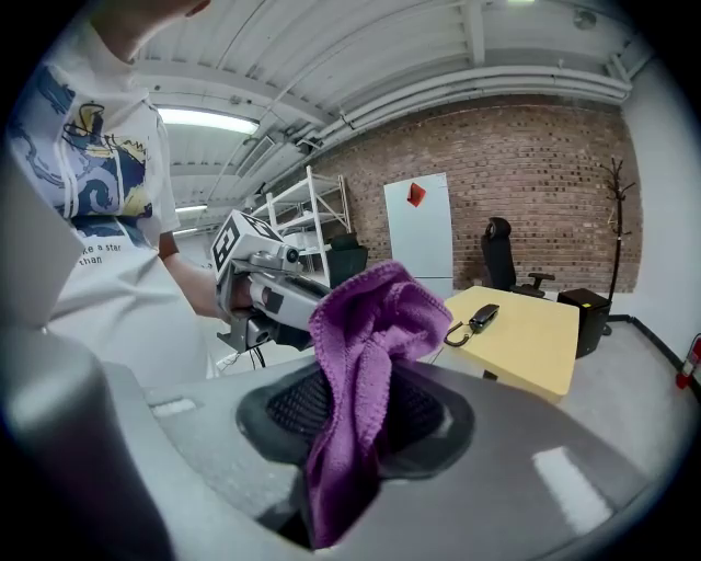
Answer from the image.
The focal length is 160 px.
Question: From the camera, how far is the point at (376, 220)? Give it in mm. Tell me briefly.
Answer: The z-distance from the camera to the point at (376, 220) is 2013 millimetres.

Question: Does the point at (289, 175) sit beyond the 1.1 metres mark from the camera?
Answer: Yes

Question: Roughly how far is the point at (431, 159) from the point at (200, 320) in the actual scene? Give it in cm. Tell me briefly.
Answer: The point at (431, 159) and the point at (200, 320) are 442.6 centimetres apart.

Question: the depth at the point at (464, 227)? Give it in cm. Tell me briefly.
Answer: The point at (464, 227) appears at a camera distance of 148.1 centimetres.

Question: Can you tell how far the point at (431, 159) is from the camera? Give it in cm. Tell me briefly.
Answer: Looking through the camera, the point at (431, 159) is about 144.7 centimetres away.

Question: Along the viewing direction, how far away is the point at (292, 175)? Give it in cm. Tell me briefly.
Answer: The point at (292, 175) lies at roughly 255.3 centimetres from the camera.

